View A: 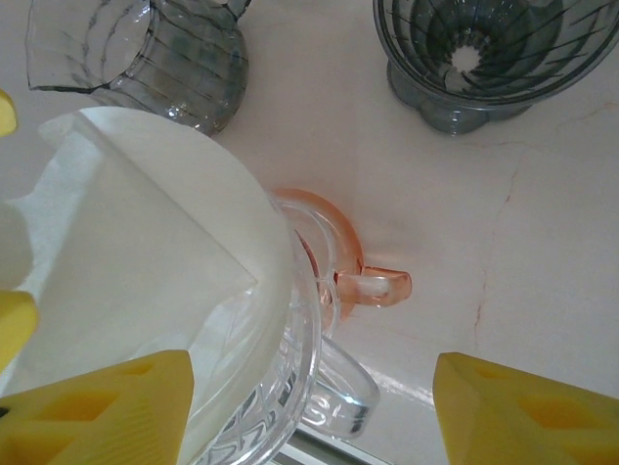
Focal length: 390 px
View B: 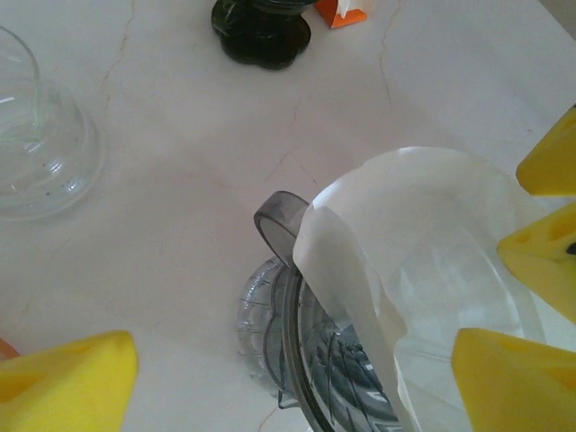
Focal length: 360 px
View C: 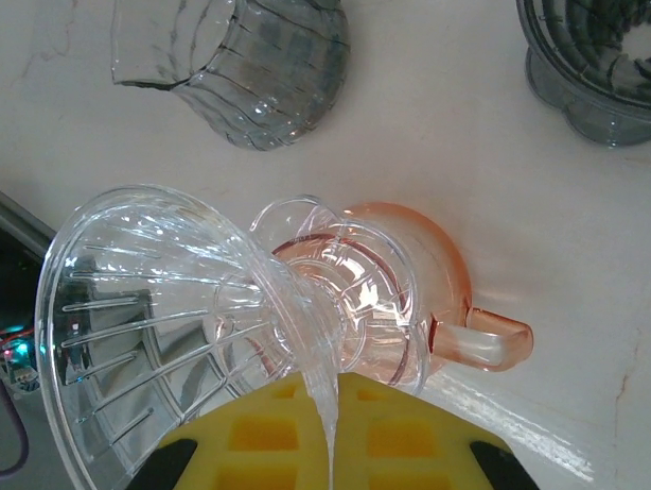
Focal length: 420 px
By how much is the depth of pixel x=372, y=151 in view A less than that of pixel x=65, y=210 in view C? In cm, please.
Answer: 11.7 cm
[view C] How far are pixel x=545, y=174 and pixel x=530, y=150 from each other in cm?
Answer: 1.5 cm
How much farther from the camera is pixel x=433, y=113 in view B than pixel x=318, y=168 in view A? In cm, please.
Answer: 10.8 cm
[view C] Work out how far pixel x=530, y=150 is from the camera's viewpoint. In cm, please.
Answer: 21.3 cm
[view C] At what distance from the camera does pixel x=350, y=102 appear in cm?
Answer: 25.4 cm
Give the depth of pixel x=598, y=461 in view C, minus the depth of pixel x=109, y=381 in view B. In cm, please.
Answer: 12.7 cm
